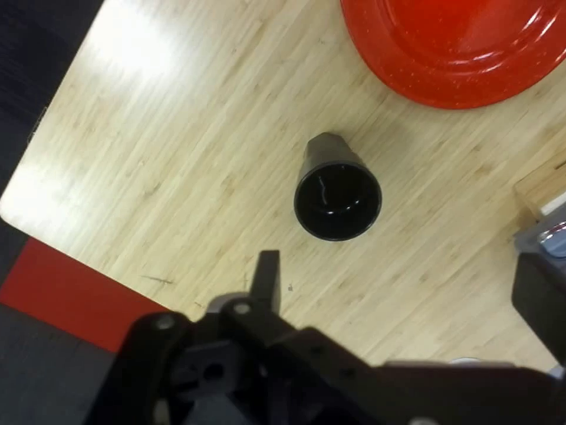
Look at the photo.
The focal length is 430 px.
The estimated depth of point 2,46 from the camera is 1.189 metres.
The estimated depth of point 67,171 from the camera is 0.503 metres.
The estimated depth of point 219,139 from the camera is 0.481 metres.
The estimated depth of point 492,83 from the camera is 0.435 metres.
